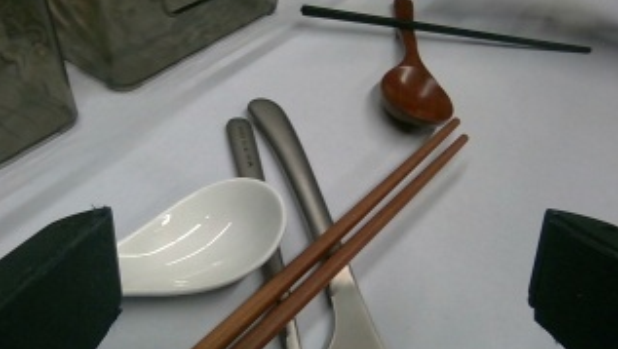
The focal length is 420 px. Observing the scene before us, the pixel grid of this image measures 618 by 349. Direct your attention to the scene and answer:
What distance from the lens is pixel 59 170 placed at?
179mm

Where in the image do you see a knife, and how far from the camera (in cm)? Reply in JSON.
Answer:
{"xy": [351, 332], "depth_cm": 14.6}

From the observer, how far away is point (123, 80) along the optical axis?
0.22m

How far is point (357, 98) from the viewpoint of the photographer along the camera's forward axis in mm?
255

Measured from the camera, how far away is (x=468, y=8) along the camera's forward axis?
0.38m

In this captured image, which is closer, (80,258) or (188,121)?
(80,258)

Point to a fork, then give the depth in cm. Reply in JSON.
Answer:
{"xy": [250, 153], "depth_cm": 19.9}

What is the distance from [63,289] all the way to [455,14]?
1.224ft

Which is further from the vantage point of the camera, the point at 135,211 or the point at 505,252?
the point at 505,252

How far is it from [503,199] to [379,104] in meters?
0.09

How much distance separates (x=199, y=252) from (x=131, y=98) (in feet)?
0.37

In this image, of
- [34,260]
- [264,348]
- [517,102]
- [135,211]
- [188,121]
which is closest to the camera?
[34,260]

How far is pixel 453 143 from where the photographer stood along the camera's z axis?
221mm

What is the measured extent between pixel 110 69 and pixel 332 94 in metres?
0.12

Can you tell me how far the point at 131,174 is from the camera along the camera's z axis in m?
0.18

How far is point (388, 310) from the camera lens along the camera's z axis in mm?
159

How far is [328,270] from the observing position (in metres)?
0.15

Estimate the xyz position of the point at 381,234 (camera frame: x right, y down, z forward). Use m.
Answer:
(0.031, 0.026, 0.185)

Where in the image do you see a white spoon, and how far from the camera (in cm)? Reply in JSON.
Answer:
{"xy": [205, 232], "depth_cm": 15.4}

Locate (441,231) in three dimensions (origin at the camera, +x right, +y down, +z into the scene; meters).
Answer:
(0.059, 0.026, 0.192)
